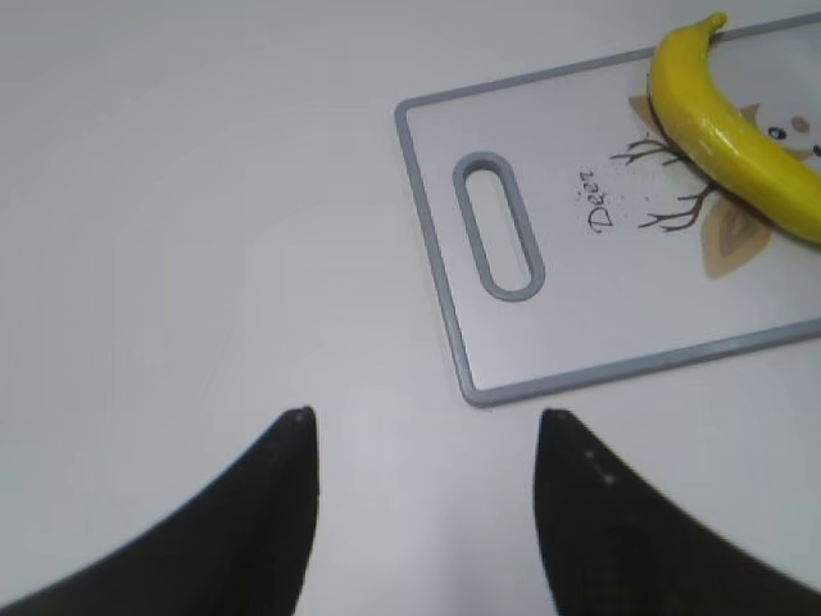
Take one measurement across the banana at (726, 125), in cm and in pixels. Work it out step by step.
Physical span ≈ 14.3 cm
Opposite edges: (672, 33), (787, 230)
Span in the image = √((787 - 672)² + (230 - 33)²) = 228 px
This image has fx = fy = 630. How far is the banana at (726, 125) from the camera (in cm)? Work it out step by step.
Distance from the camera = focal length × physical span / span in the image = 630 × 14.3 / 228 = 39.5 cm
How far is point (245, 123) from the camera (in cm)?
44.8
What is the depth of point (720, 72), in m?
0.42
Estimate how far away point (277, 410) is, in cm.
36.5
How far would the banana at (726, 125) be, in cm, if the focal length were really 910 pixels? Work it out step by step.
Distance from the camera = focal length × physical span / span in the image = 910 × 14.3 / 228 = 57.1 cm
